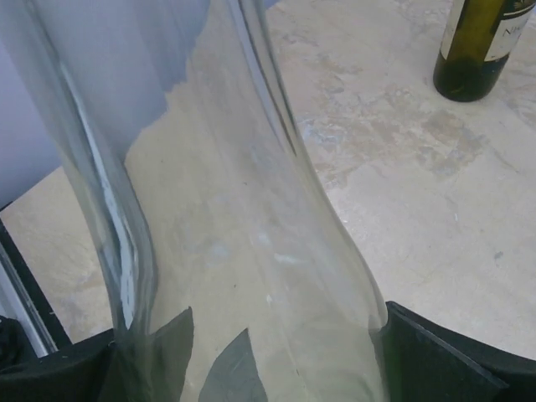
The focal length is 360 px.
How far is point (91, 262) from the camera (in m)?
0.422
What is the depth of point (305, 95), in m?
0.486
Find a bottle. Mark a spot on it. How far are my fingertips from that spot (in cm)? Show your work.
Where the fingertips would meet: pixel (277, 295), depth: about 14.6 cm
Bottle: pixel (485, 21), depth: about 34.8 cm
Ahead = object depth - fingertip depth = 34.8 - 14.6 = 20.2 cm
Right of the fingertips: about 19.7 cm
Down from the fingertips: about -21.4 cm
Straight-line distance = sqrt(ahead^2 + right^2 + down^2) = sqrt(20.2^2 + 19.7^2 + (-21.4)^2) = 35.4 cm
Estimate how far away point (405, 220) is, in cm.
38.7
